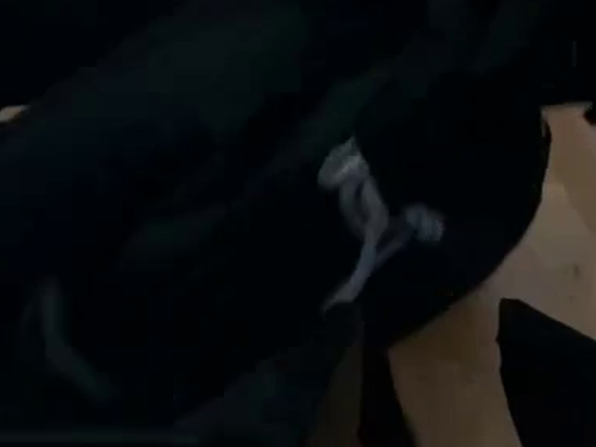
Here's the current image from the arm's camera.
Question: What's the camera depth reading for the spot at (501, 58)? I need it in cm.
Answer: 15.5 cm

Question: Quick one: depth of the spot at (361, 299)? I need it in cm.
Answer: 16.6 cm

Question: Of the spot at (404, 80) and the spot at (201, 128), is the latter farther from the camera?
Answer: yes

